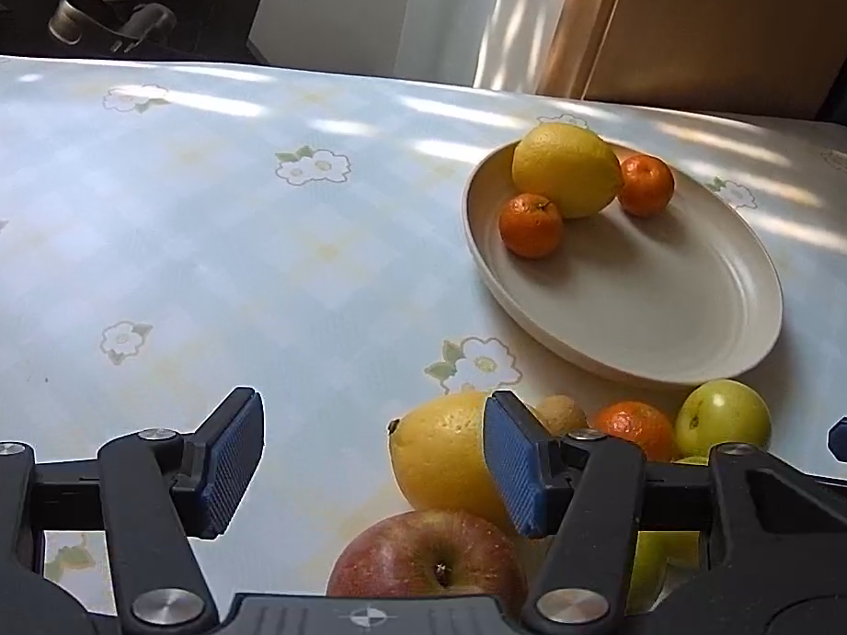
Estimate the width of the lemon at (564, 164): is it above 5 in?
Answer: no
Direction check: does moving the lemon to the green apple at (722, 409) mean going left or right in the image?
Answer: right
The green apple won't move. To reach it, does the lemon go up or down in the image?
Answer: down
